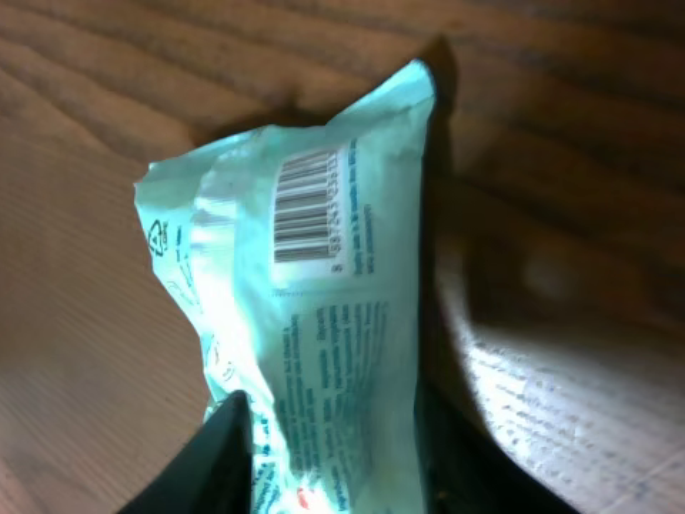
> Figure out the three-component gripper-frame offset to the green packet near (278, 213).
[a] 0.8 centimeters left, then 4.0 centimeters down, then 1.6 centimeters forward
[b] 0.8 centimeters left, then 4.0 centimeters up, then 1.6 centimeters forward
b
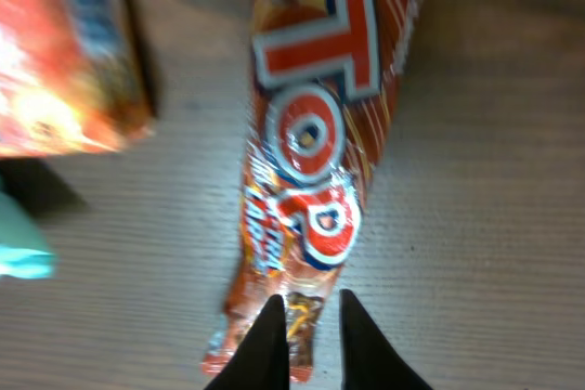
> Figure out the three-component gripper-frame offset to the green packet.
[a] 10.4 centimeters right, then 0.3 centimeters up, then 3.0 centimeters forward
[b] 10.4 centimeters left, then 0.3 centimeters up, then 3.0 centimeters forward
b
